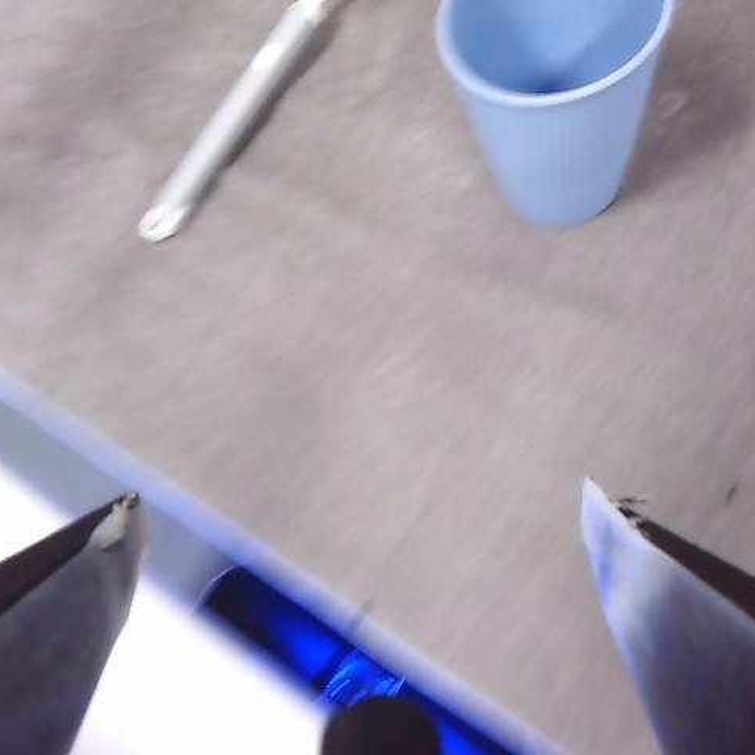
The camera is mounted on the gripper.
- Robot, how far up or down in your own frame do you need to shift to line up with the brush handle (centimeters)? Roughly is fine.
- 6 cm up
- What is the distance between the camera and the brush handle (centimeters)? Roughly is fine.
- 41 cm
- Need the left-right offset of the brush handle wrt the fingertips. (in centimeters) Roughly is fine.
- 8 cm to the left
